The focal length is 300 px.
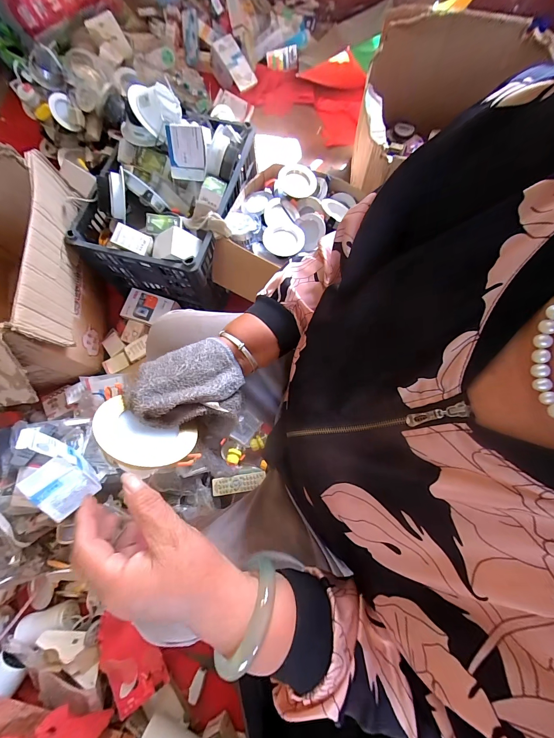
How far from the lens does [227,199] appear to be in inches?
30.03

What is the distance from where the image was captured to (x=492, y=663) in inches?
6.69

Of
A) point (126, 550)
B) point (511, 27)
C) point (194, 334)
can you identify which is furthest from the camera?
point (511, 27)

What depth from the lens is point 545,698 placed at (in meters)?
0.150

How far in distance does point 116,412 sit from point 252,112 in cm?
141.8

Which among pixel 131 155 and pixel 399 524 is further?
pixel 131 155

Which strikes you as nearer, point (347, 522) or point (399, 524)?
point (399, 524)

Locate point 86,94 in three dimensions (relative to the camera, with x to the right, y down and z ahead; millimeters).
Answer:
(-642, -923, 999)

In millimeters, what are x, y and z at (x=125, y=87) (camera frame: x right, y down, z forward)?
(-554, -1030, 1084)

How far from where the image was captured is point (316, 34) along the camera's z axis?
52.89 inches

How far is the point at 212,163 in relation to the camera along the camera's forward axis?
74.0 cm

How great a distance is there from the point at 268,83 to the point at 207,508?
162.1cm

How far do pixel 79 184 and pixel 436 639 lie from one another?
1.340 meters

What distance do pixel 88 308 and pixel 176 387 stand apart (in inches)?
27.41

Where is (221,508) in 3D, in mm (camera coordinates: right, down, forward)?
(-138, 349, 742)

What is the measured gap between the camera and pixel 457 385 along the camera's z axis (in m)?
0.182

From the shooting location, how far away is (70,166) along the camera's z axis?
93.0 cm

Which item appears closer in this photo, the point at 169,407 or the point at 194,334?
the point at 169,407

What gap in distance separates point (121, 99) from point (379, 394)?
1.414 meters

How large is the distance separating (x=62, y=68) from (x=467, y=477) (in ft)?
5.262

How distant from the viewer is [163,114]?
0.755 metres

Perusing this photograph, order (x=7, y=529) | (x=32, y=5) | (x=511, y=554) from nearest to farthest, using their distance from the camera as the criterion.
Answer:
(x=511, y=554) → (x=7, y=529) → (x=32, y=5)

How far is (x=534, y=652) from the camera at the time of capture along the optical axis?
0.502 ft
